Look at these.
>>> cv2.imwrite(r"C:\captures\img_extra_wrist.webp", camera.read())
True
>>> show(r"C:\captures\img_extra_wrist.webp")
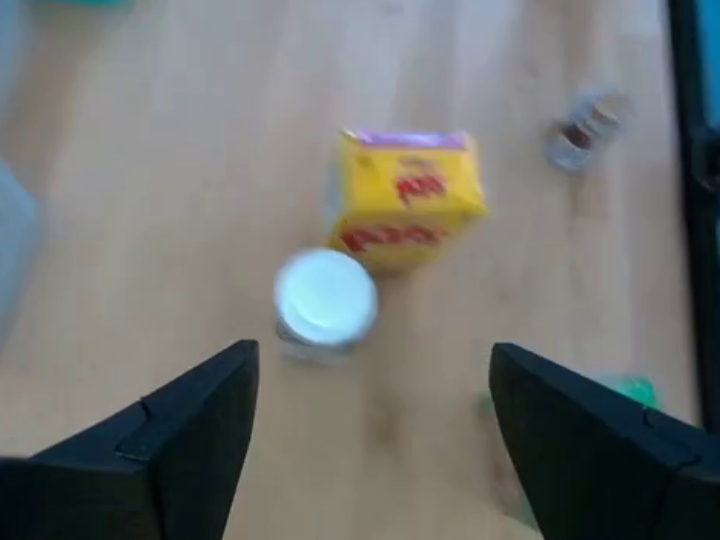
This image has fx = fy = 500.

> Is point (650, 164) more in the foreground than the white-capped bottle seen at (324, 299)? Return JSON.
{"answer": false}
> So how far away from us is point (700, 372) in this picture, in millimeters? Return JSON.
{"answer_mm": 370}
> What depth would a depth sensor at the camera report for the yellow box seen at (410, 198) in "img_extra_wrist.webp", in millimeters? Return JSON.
{"answer_mm": 231}
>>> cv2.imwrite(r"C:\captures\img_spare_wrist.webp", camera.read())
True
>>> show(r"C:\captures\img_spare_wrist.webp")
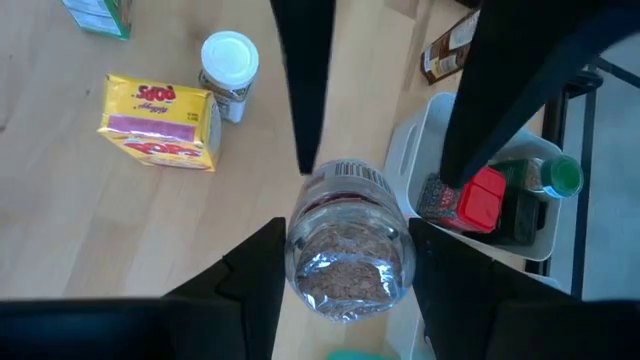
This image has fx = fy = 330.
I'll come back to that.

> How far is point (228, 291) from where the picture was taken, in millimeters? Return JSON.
{"answer_mm": 61}
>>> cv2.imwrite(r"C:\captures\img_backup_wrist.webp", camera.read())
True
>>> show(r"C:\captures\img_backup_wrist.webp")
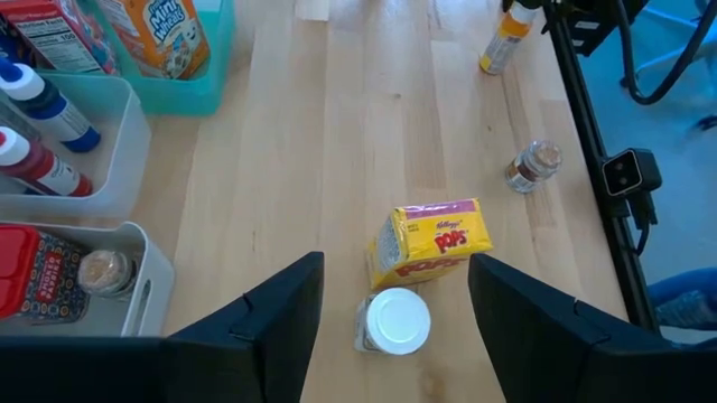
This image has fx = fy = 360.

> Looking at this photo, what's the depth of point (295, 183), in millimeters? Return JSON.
{"answer_mm": 396}
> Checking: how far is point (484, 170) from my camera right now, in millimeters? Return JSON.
{"answer_mm": 431}
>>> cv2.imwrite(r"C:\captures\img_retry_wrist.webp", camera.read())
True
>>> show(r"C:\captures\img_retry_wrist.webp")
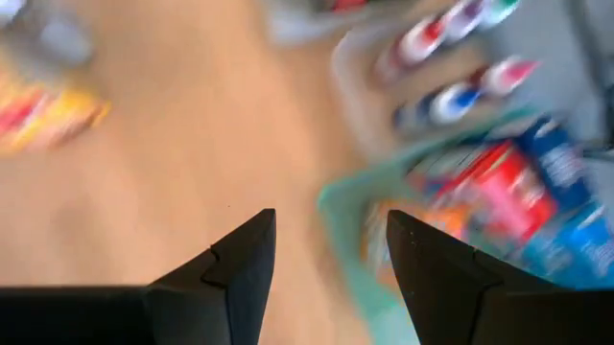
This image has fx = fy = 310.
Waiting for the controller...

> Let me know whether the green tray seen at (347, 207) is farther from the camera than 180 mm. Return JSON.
{"answer": true}
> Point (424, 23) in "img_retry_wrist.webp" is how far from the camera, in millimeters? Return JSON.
{"answer_mm": 267}
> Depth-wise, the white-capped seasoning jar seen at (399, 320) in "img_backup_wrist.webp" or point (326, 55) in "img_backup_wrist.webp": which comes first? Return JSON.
{"answer": "white-capped seasoning jar seen at (399, 320) in \"img_backup_wrist.webp\""}
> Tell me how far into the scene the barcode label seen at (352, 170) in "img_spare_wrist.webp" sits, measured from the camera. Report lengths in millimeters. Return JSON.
{"answer_mm": 121}
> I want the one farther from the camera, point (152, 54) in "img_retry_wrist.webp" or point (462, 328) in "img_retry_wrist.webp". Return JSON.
{"answer": "point (152, 54) in \"img_retry_wrist.webp\""}
